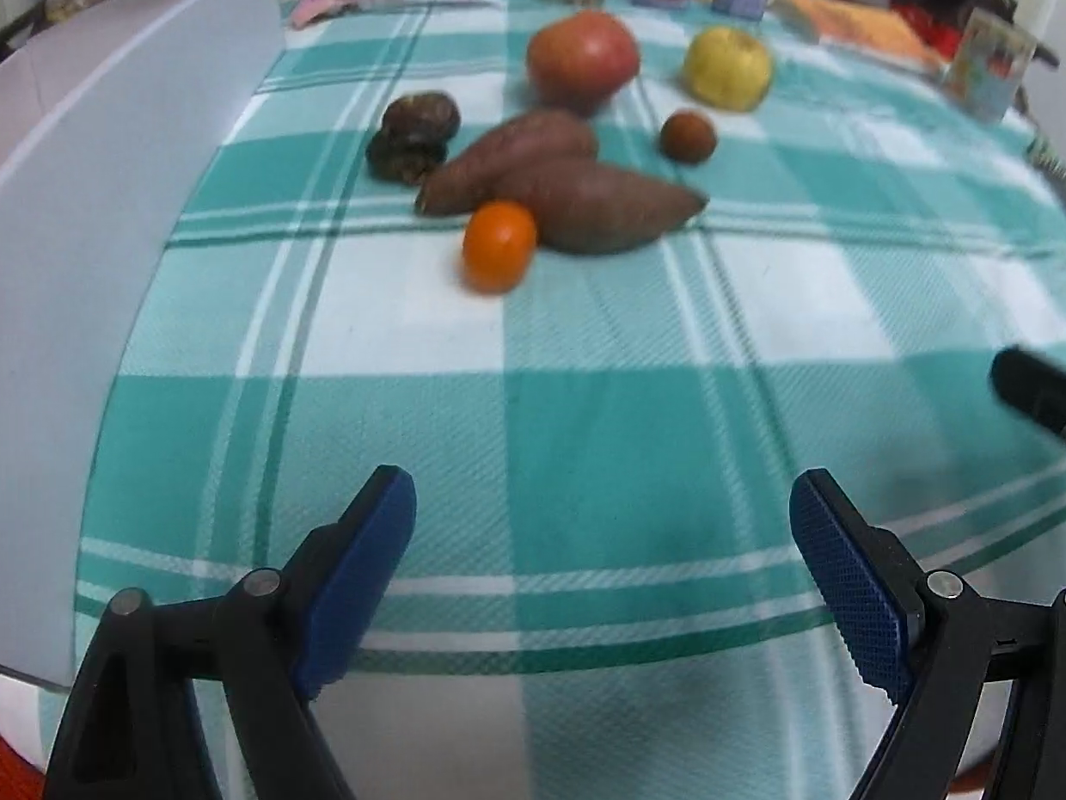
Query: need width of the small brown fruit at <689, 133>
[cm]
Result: 3.1 centimetres
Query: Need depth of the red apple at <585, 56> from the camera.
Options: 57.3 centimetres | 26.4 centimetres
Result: 26.4 centimetres
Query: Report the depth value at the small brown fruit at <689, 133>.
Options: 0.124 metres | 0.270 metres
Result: 0.270 metres
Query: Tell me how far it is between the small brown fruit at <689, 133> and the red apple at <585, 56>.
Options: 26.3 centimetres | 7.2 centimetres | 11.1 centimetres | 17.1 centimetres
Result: 7.2 centimetres
